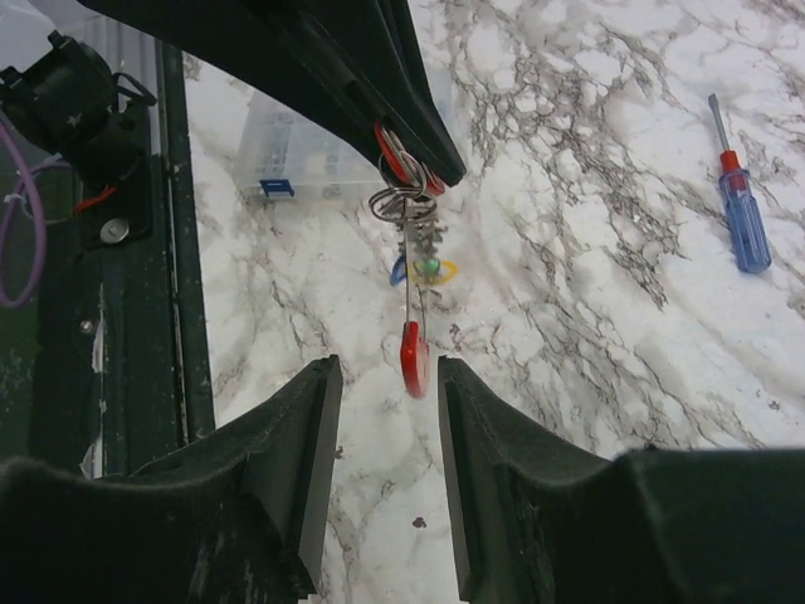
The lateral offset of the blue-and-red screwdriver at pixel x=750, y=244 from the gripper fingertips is 11.5 in right.
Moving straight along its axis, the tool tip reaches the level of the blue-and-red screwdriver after 8.5 in.
